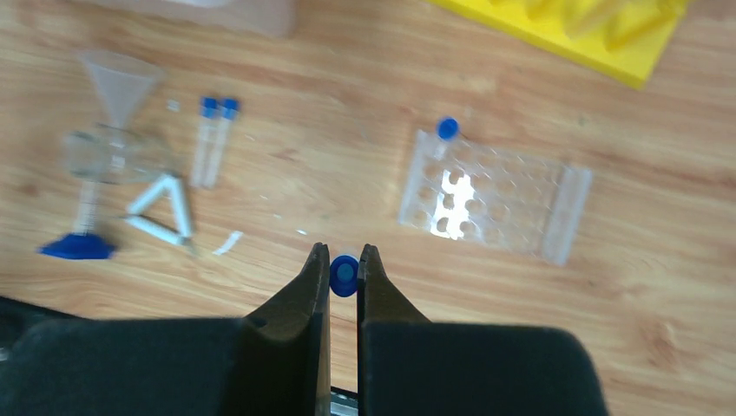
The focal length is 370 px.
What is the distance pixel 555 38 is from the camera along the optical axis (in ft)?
0.938

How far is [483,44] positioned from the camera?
305mm

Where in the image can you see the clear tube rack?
[496, 199]

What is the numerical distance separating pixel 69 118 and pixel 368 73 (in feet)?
0.947

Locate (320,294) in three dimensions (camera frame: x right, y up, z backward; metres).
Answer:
(-0.011, -0.022, -0.094)

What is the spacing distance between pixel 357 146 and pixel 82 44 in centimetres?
27.5

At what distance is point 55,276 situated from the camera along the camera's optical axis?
370 mm

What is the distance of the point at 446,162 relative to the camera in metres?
0.316

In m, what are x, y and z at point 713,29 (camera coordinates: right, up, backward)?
(0.268, 0.136, -0.286)

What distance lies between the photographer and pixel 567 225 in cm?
31.1

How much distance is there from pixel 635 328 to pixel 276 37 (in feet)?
1.291

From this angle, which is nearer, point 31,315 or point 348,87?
point 348,87

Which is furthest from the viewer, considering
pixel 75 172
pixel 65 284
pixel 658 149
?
pixel 65 284

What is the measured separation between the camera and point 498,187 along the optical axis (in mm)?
314

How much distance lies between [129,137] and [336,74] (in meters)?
0.186

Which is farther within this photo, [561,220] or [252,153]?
[252,153]

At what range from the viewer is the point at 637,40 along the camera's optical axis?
27.8 centimetres

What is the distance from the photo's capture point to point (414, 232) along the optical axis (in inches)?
12.85

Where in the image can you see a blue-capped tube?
(345, 276)
